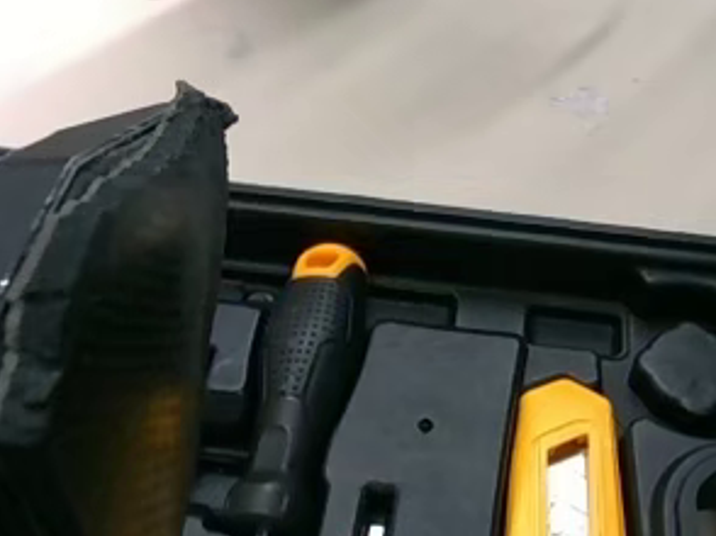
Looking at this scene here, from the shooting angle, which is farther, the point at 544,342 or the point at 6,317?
the point at 544,342

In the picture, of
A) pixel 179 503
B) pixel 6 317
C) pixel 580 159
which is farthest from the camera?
pixel 580 159

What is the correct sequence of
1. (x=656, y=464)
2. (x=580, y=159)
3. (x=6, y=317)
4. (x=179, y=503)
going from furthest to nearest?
(x=580, y=159) > (x=656, y=464) > (x=179, y=503) > (x=6, y=317)

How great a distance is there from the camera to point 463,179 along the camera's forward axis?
33.5cm

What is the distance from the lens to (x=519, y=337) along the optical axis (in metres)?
0.25

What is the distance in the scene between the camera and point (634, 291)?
0.846 ft

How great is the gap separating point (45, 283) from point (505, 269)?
210 mm

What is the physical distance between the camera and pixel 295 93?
14.43 inches

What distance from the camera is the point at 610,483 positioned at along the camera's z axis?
0.22m

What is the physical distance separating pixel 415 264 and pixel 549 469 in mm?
72

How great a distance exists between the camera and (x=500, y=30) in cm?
39.9

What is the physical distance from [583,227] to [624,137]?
10.8cm

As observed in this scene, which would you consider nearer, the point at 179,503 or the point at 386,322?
the point at 179,503

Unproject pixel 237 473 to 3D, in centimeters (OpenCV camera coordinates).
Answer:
(-2.8, 4.9, 23.7)

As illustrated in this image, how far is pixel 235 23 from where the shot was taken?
39.8 cm

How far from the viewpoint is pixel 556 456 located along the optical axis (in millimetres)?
229

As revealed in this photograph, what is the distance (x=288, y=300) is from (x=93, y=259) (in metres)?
0.18

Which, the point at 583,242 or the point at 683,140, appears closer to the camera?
the point at 583,242

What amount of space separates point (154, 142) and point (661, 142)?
0.30 metres

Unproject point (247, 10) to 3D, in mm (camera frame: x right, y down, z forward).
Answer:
(-46, -108, 406)

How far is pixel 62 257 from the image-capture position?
65mm

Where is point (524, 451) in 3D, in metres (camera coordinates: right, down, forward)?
(0.040, 0.043, 0.227)
